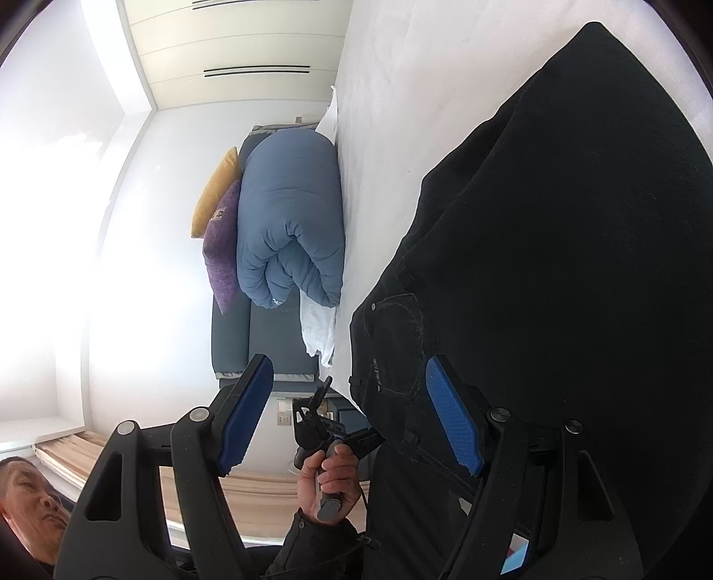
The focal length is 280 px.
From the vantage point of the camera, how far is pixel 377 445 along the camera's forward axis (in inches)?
14.37

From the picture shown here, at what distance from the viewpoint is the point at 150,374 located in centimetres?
176.6

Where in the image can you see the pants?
[557, 290]

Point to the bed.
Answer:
(401, 89)

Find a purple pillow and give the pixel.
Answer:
(223, 250)

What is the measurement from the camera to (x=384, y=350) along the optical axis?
360 millimetres

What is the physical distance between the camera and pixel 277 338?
1.773m

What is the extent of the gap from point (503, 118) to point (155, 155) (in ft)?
10.651

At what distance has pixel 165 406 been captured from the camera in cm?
174.4

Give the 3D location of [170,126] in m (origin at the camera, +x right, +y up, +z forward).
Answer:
(-2.057, 1.877, 2.191)

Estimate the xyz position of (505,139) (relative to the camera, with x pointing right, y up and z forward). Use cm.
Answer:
(9.3, 9.2, 12.9)

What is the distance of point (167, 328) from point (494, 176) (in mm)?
2386

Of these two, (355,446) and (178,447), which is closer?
(178,447)

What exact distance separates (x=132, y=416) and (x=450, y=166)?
2721mm

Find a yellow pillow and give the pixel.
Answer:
(214,196)

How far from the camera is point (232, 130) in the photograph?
2312mm

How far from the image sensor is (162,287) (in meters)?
1.925

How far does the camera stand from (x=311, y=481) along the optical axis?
330mm

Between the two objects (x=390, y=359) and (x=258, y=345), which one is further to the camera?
(x=258, y=345)

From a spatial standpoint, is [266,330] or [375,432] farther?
[266,330]

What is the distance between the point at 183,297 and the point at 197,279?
19.0cm
